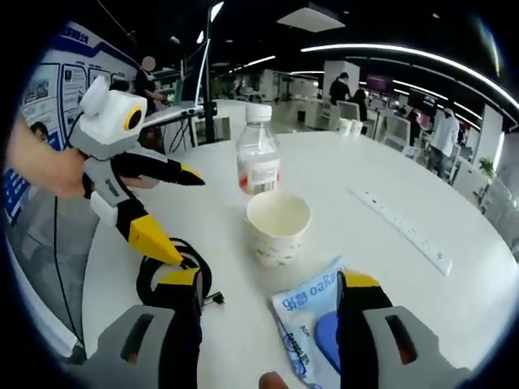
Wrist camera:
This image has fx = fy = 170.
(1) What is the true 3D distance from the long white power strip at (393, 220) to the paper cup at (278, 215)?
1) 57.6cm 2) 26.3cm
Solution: 2
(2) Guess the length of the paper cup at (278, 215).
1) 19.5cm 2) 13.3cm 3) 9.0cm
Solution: 3
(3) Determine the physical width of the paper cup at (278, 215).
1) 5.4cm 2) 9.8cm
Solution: 1
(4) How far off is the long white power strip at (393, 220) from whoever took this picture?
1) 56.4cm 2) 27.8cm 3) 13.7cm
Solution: 2
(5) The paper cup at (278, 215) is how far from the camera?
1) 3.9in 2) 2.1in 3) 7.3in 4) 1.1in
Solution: 3
